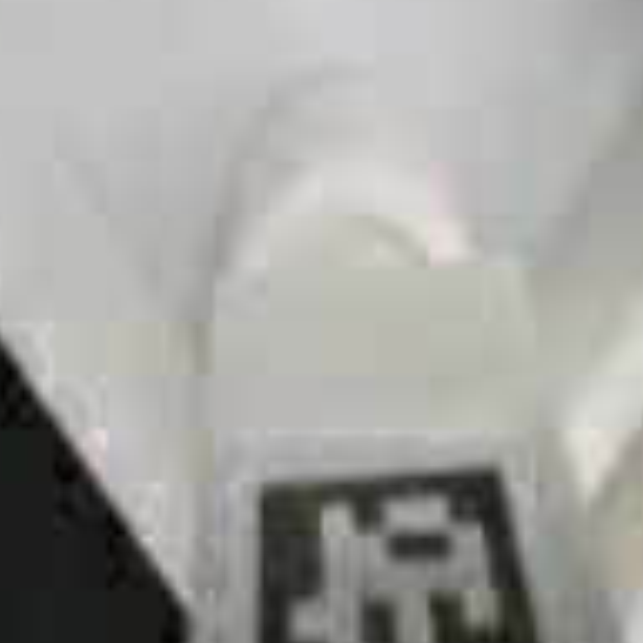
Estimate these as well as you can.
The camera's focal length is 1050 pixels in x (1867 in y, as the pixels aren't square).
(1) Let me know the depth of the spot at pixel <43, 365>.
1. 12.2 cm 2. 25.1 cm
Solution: 1
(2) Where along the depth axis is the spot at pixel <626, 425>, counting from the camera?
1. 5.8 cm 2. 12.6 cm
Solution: 2
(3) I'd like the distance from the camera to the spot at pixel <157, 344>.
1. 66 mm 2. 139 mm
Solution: 2
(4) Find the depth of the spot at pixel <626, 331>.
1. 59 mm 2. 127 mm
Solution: 2
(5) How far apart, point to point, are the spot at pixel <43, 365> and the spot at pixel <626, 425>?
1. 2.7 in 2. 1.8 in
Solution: 1
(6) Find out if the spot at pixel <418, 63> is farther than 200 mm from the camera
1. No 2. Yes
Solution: 1
